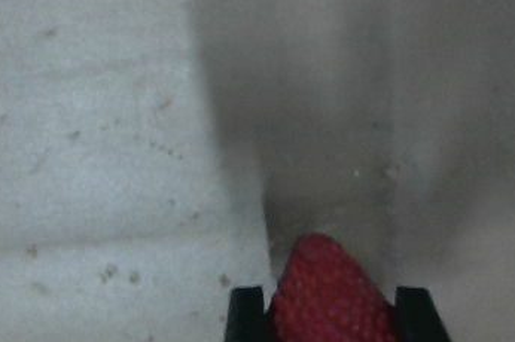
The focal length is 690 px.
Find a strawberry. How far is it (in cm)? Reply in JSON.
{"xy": [329, 317], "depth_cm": 14.0}
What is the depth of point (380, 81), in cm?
15.7
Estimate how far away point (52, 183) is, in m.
0.162
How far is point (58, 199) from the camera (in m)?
0.163
